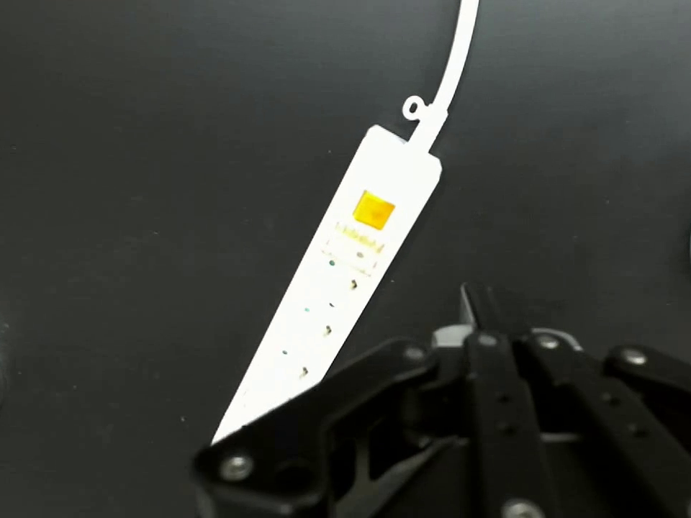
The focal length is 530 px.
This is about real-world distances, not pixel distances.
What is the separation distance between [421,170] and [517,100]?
0.243 feet

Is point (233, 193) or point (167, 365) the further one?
point (167, 365)

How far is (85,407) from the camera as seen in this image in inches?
18.91

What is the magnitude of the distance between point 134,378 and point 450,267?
281 mm

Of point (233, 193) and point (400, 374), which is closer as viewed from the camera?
point (400, 374)

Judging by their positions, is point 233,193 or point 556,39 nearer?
point 556,39

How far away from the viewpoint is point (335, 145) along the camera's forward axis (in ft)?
1.12

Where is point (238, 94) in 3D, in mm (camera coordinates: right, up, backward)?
(-67, 104, -342)

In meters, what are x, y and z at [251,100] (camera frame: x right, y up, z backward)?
(-0.059, 0.101, -0.342)

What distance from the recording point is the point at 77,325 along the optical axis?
1.459ft

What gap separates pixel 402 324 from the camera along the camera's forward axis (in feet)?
1.27

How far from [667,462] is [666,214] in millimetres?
295

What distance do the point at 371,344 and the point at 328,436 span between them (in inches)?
12.02

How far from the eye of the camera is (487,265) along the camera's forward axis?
0.35 m

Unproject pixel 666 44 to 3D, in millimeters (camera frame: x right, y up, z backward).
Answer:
(180, 120, -282)

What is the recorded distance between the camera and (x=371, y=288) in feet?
1.16

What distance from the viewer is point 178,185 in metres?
0.38

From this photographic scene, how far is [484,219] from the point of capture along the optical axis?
34.2 centimetres

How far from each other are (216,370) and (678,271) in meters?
0.35

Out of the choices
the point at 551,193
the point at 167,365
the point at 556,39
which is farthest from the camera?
the point at 167,365

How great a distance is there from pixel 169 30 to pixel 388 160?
0.519 ft

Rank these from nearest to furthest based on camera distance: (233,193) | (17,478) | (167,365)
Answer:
1. (233,193)
2. (167,365)
3. (17,478)

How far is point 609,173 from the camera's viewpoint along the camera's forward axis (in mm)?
315
